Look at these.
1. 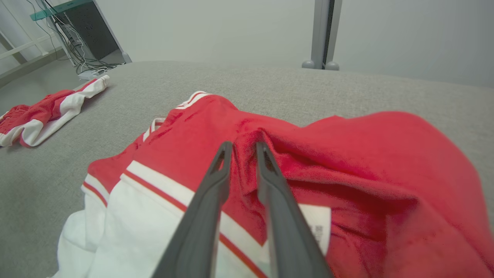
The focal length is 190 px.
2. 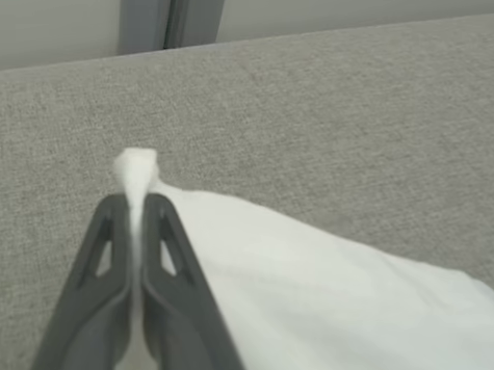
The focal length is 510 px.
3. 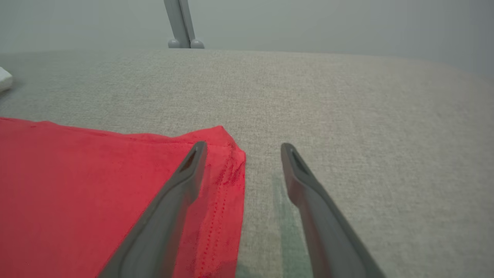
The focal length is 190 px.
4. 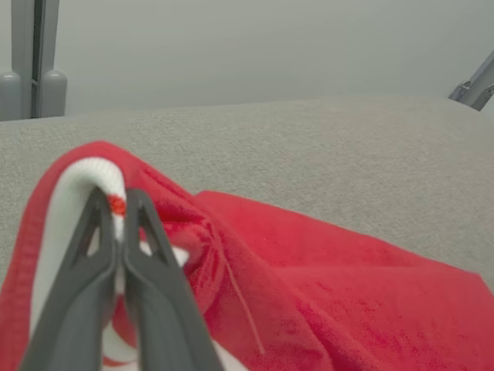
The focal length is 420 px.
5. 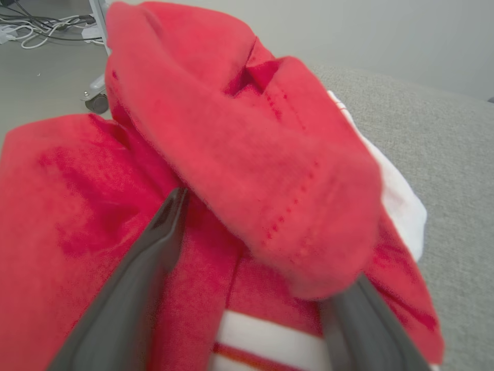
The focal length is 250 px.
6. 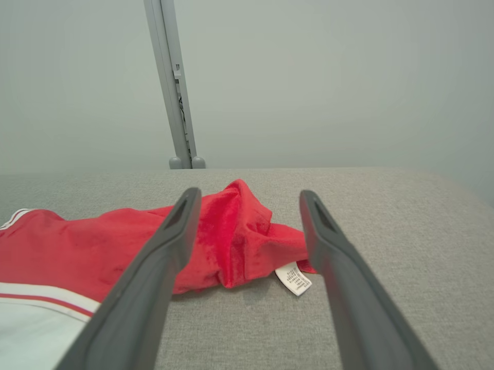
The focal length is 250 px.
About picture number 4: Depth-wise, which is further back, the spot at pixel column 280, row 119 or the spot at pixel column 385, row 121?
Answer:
The spot at pixel column 385, row 121
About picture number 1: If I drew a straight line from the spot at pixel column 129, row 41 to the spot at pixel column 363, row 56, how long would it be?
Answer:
Around 104.4 cm
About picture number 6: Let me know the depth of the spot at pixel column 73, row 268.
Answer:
Around 22.3 cm
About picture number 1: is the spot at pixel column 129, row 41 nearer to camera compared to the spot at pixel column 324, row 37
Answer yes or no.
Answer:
No
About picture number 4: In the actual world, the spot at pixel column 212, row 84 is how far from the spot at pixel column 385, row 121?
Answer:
Around 34.6 cm
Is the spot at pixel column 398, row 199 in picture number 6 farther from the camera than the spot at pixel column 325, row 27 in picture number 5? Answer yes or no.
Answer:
No
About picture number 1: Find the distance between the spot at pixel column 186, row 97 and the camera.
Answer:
Around 27.8 cm
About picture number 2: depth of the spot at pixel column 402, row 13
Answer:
Around 64.9 cm
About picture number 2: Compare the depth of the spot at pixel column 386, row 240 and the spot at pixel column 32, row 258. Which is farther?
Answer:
The spot at pixel column 386, row 240
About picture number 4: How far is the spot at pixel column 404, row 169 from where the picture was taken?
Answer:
Around 44.1 cm
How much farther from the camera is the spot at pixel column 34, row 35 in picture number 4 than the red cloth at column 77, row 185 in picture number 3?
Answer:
42.1 cm
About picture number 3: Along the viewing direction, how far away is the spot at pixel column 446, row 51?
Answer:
Around 47.3 cm
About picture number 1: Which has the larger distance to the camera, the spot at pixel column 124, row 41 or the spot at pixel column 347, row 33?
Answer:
The spot at pixel column 124, row 41
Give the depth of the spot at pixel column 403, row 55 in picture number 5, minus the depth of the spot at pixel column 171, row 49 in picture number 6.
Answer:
-11.4 cm
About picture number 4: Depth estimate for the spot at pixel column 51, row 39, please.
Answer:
Around 55.2 cm
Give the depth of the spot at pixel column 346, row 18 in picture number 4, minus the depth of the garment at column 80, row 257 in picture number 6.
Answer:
59.3 cm
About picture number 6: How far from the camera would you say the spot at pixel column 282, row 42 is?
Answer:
Around 57.9 cm
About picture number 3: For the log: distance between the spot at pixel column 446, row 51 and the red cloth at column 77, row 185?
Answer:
Around 78.8 cm
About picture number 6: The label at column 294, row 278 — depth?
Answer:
Around 23.6 cm
